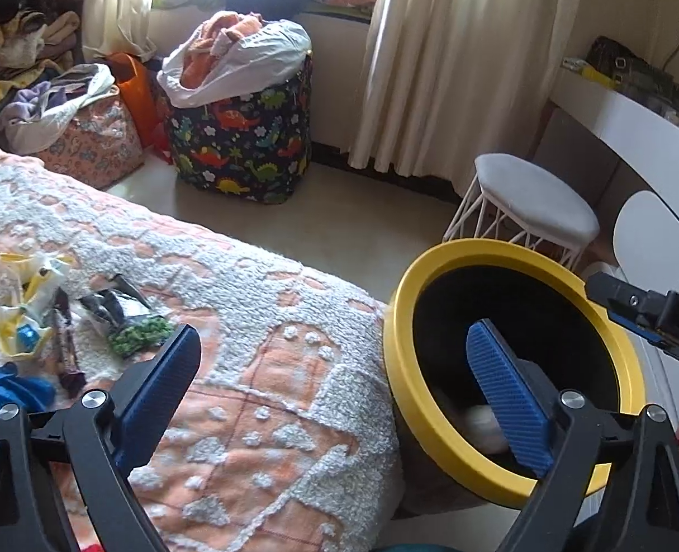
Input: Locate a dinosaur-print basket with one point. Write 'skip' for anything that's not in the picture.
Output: <240, 150>
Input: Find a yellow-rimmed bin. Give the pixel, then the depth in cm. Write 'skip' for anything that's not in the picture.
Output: <441, 429>, 18.8 centimetres
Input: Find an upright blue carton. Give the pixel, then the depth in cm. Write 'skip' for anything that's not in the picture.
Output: skip
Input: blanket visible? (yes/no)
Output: yes
